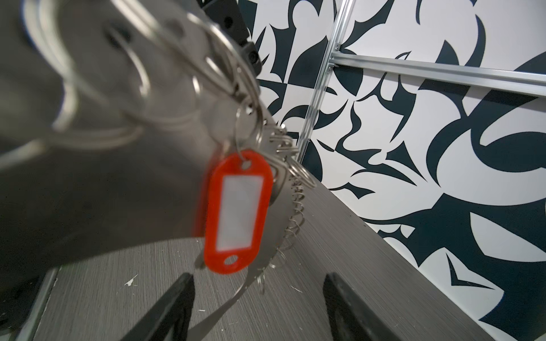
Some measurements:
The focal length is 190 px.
The range from the camera to the point at (275, 38) is 608 millimeters.
Taking the point at (466, 140) as the reference, the point at (338, 73) is farther away by 274 millimeters.
The camera's distance to the point at (378, 104) comes out to 576 millimeters.
The estimated depth of the point at (109, 308) from the camera is 282 millimeters.
The camera's distance to the point at (124, 325) comes out to 269 millimeters.
The camera's distance to the point at (274, 29) comes out to 595 millimeters.
